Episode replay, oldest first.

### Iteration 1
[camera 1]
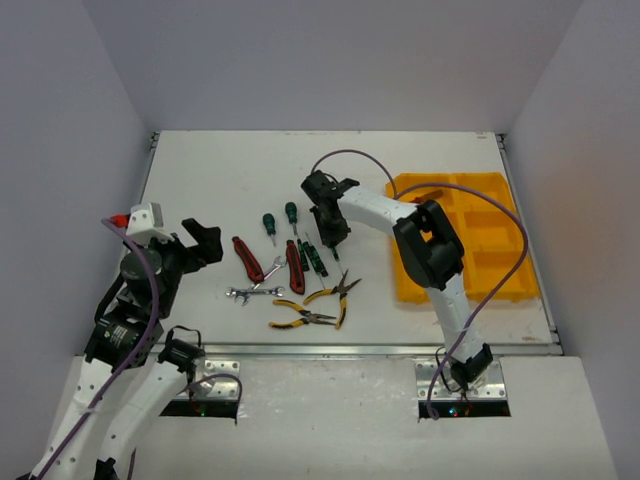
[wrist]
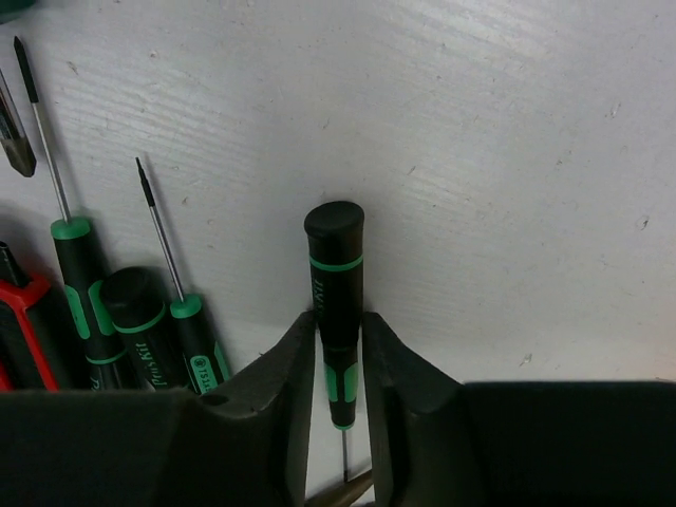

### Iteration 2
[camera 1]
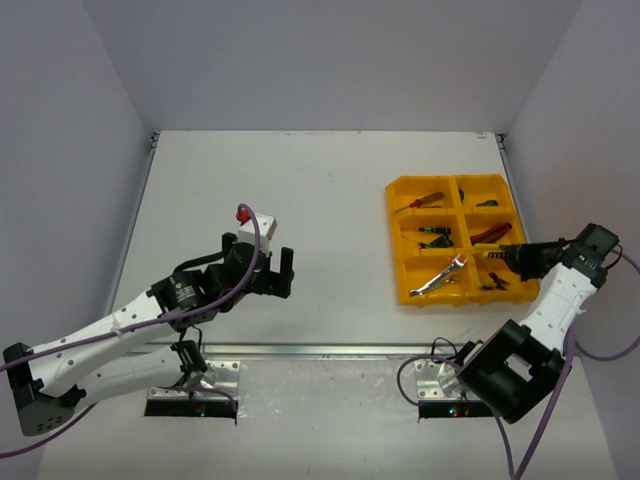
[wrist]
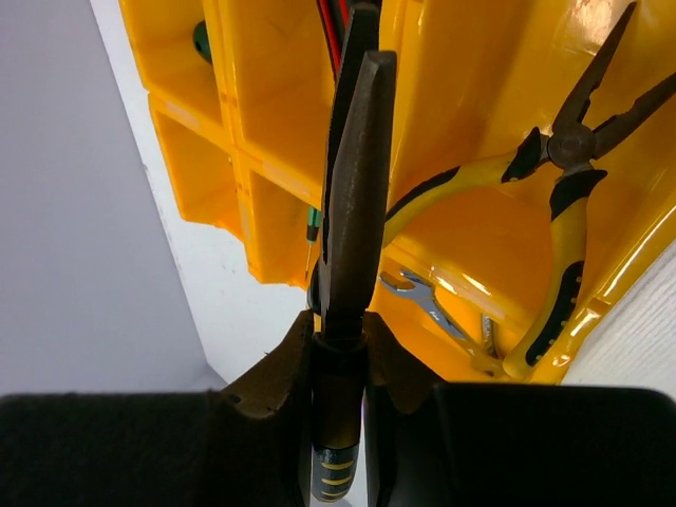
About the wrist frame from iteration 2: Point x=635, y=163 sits 19.8 cm from the camera.
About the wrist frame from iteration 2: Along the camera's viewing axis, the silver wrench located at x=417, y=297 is 25.6 cm out.
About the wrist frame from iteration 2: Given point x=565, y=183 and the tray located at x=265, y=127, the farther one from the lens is the tray located at x=265, y=127.
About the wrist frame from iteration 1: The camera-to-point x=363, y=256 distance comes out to 13.7 cm.
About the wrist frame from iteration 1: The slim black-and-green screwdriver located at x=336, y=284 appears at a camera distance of 12.4 cm.
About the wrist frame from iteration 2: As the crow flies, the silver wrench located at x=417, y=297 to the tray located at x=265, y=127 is 15.2 cm.
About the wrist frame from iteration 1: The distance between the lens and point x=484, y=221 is 13.1 cm.
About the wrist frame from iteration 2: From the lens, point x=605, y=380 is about 27.8 cm away.
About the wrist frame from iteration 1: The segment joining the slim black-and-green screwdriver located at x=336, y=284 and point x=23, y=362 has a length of 11.4 cm.
